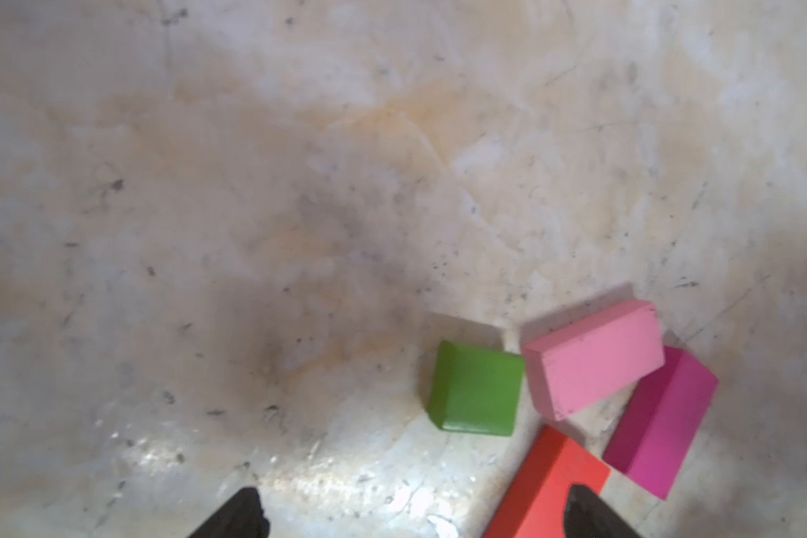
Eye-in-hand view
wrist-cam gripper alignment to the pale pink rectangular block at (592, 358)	3 inches right; 0 inches up
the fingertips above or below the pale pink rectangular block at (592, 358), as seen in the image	below
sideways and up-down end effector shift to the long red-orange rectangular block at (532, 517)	2 inches right; 2 inches down
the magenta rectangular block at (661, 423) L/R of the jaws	right
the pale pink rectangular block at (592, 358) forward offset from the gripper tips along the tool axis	2 inches
